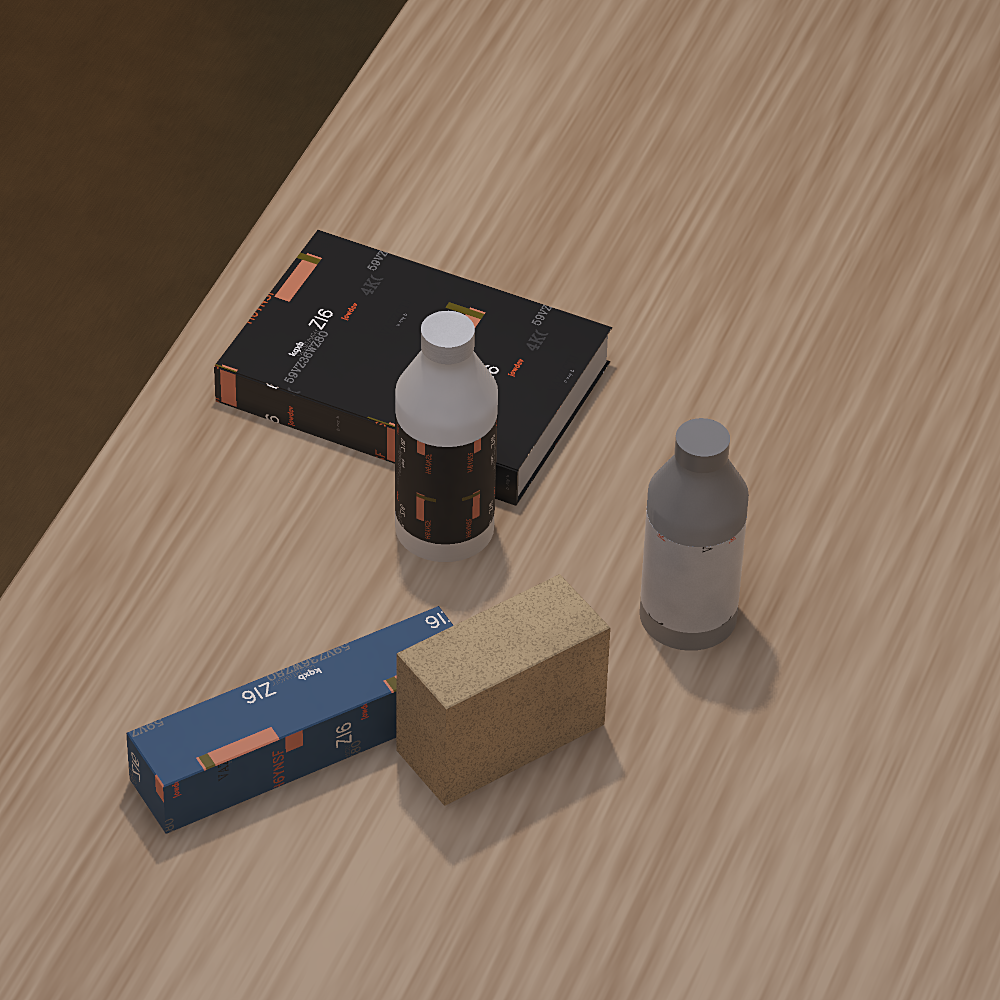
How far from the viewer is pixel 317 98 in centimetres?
375.7

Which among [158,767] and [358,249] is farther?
[358,249]

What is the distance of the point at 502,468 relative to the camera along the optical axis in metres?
2.29

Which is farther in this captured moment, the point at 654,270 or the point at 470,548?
the point at 654,270

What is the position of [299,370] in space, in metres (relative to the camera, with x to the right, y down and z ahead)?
(-0.120, -0.078, 2.339)

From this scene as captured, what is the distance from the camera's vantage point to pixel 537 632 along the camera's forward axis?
83.59 inches

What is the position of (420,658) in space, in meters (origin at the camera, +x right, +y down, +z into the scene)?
(-0.043, 0.086, 2.108)

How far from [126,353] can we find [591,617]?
4.714 feet

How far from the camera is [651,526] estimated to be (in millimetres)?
2178

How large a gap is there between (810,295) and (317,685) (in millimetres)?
474

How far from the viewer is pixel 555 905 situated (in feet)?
6.87

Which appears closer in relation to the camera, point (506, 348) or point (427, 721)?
point (427, 721)

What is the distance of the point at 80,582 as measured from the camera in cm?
225.4

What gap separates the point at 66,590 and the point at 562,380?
325mm

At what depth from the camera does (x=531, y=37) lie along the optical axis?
2.61 m

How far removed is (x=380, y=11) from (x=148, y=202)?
35.9cm

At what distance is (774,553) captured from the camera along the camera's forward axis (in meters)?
2.28
